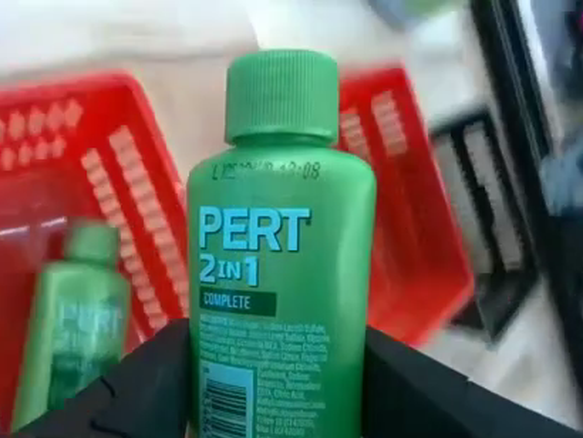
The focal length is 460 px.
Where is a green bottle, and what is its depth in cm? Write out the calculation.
Position in the image: (282, 192)
Opposite edges: (190, 280), (367, 281)
Span in the image = sqrt((367 - 190)**2 + (281 - 280)**2) = 177 px
Physical span ~ 3.3 cm
Distance = focal length * physical span / span in the image = 460 * 3.3 / 177 = 8.6 cm
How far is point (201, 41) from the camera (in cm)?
25.8
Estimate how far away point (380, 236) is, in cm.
32.4
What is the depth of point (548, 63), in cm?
55.2
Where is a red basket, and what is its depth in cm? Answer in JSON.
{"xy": [420, 289], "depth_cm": 31.1}
